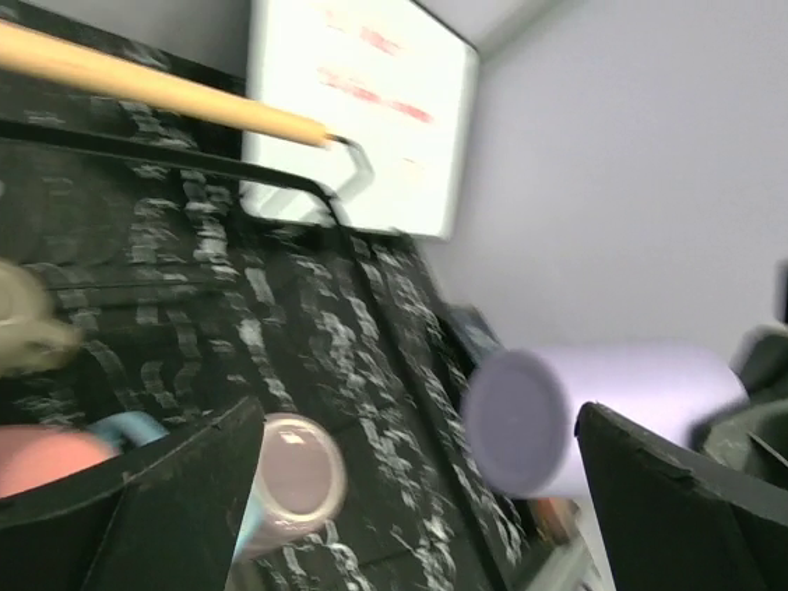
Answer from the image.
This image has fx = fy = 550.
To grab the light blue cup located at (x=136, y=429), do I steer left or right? Left
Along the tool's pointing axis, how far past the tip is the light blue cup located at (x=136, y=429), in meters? Around 0.081 meters
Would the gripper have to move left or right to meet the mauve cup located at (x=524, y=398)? Right
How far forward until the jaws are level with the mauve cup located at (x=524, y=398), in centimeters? Around 3.7 centimeters
